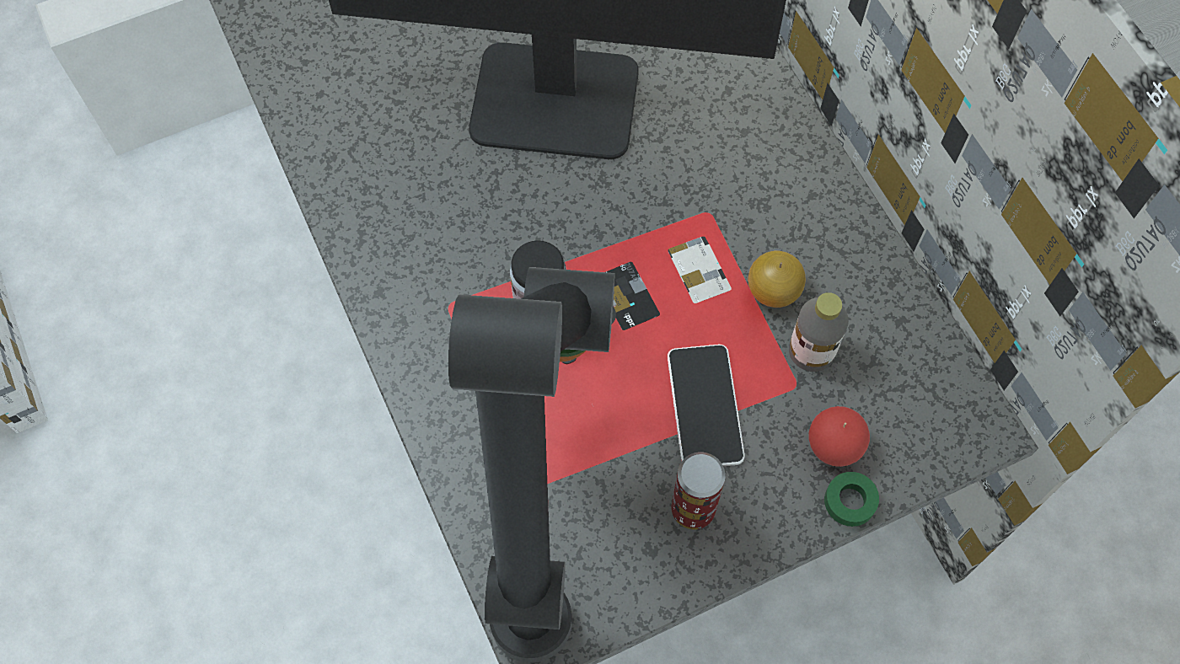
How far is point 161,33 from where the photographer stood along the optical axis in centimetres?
256.3

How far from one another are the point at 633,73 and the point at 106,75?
1282 millimetres

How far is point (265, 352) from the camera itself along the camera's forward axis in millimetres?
2622

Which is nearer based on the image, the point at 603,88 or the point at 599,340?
the point at 599,340

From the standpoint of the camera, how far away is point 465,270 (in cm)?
170.9

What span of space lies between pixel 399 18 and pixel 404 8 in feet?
0.080

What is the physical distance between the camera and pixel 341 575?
2.433 metres

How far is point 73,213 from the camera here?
275.6cm

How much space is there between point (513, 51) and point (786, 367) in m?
0.595

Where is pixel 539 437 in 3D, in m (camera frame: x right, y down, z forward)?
(-0.041, 0.087, 1.078)

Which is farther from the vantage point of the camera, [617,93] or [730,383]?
[617,93]

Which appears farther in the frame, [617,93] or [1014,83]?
[617,93]

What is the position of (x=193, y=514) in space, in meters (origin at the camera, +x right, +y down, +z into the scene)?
(-0.750, 0.345, 2.483)

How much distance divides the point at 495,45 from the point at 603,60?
0.508ft

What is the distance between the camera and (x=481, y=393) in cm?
101.2

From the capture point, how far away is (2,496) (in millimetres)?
2498

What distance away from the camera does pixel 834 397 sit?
64.33 inches
